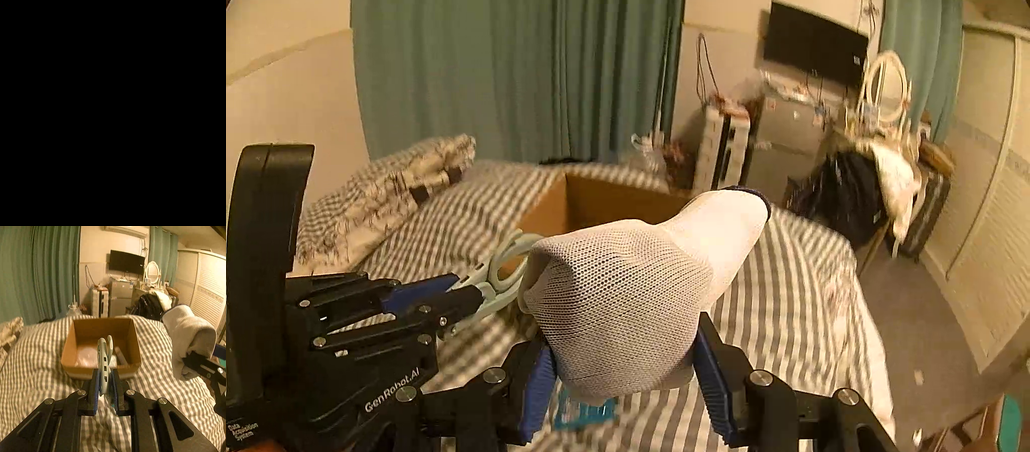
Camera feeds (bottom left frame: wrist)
Which is closer: the point at 70,412, the grey-and-white checked cover seen at 30,365? Reply in plain English.
The nearer to the camera, of the point at 70,412 and the grey-and-white checked cover seen at 30,365, is the point at 70,412.
Which is closer: the open cardboard box seen at 85,371, the point at 93,406? Reply in plain English.
The nearer to the camera, of the open cardboard box seen at 85,371 and the point at 93,406, is the point at 93,406.
Which is closer: the point at 149,410, the point at 91,283? Reply in plain English.
The nearer to the camera, of the point at 149,410 and the point at 91,283, is the point at 149,410.
Find the depth of the point at 155,260. Reply in plain English.
The depth of the point at 155,260 is 177.2cm.
Please estimate how far the point at 155,260 lies from the grey-and-white checked cover seen at 30,365. Reply in plain English.
Measured in 3D, the distance from the point at 155,260 to the grey-and-white checked cover seen at 30,365 is 267.5cm.
